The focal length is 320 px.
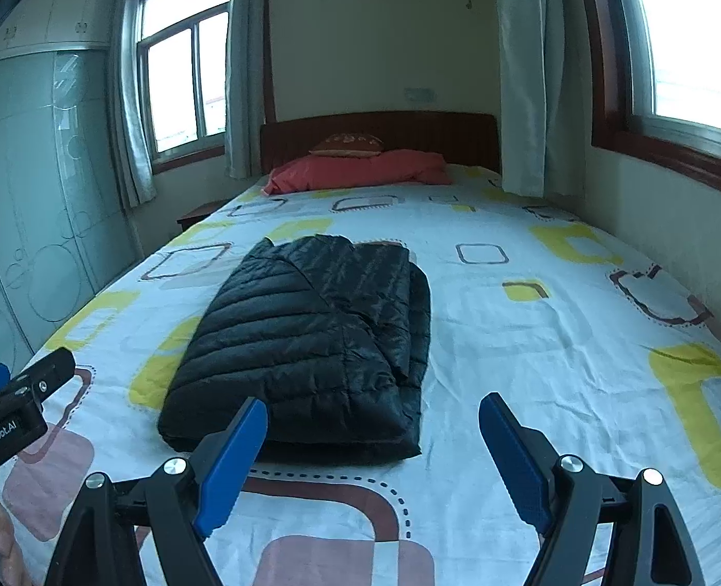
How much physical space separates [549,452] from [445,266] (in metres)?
0.545

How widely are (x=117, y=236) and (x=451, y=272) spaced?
2.523m

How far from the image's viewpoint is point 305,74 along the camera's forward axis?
1649 mm

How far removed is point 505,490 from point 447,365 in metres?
0.173

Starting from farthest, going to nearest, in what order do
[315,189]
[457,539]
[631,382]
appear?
[315,189]
[631,382]
[457,539]

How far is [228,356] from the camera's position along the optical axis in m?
0.293

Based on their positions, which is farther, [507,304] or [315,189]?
[315,189]

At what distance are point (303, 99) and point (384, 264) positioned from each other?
1798 mm

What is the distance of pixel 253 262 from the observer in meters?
0.492

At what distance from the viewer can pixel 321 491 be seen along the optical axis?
0.755 ft

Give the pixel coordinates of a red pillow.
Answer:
(359,169)

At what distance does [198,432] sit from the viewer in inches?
9.61

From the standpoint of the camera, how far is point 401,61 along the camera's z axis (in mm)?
1586

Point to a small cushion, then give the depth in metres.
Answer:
[346, 142], 1.505 metres

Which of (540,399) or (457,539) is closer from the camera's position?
(457,539)

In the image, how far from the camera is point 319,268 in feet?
1.451

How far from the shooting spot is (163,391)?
345 mm

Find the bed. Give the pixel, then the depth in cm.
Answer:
(550, 343), 37.2 cm

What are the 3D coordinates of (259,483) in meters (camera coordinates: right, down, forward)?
(-0.092, 0.167, 0.236)

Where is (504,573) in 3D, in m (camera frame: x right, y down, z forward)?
(0.103, 0.202, 0.144)
